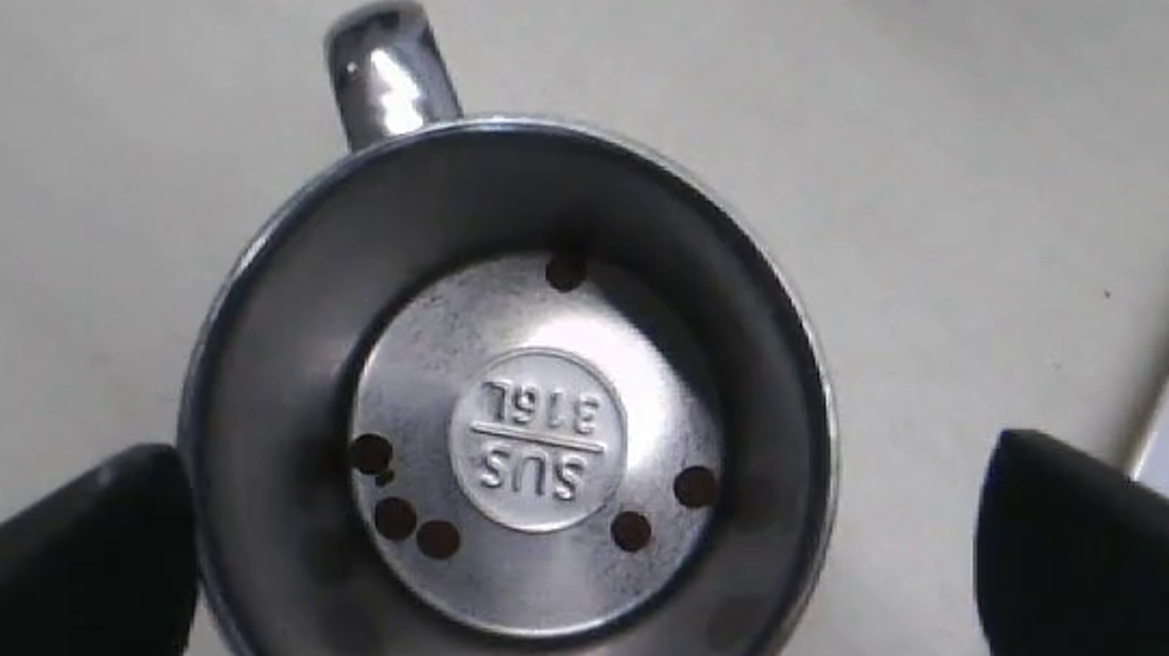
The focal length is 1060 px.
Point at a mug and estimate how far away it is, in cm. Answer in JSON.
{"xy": [505, 421], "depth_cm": 20.5}
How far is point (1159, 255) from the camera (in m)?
0.218
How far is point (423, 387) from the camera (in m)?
0.206
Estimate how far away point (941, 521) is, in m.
0.208
